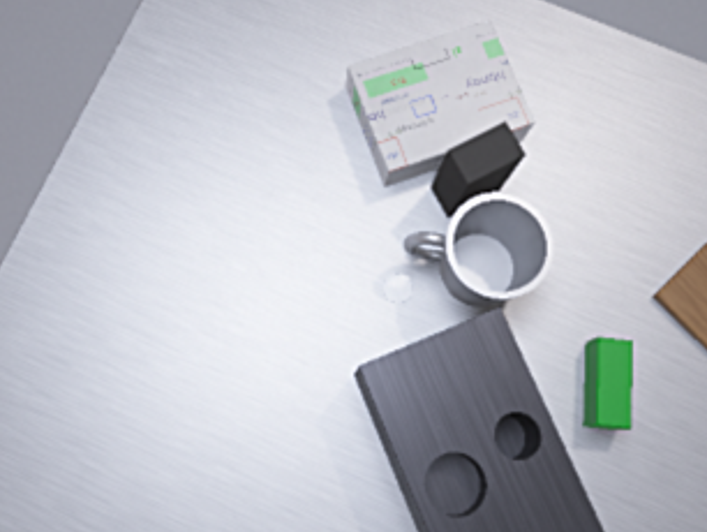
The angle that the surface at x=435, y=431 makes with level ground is 0°.
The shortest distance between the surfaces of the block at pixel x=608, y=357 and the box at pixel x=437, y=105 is 17.2 centimeters.
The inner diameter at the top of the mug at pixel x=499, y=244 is 6.9 centimeters.
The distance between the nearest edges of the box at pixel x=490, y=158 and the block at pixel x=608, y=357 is 13.8 centimeters.
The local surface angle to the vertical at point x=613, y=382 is 90°.
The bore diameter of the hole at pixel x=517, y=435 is 3.3 centimeters.
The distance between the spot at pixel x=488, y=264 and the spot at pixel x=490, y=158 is 11.4 centimeters.
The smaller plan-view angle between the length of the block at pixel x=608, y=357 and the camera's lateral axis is 84°.
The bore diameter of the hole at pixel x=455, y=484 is 4.3 centimeters.
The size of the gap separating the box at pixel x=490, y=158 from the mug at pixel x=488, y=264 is 0.9 centimeters.
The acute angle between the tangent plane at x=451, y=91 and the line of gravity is 90°.
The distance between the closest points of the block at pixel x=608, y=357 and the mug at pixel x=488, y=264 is 6.7 centimeters.
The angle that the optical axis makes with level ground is 78°.
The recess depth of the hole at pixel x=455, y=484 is 2.8 centimeters.
